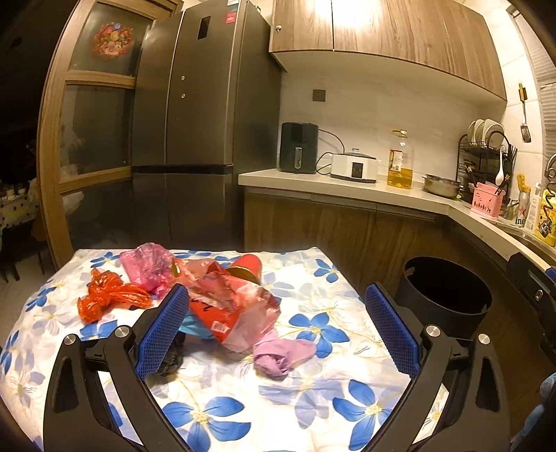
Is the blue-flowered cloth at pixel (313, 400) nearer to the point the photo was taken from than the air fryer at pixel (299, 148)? yes
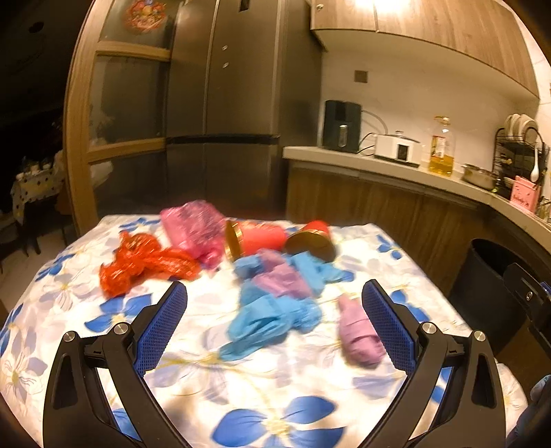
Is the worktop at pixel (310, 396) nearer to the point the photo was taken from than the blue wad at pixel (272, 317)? yes
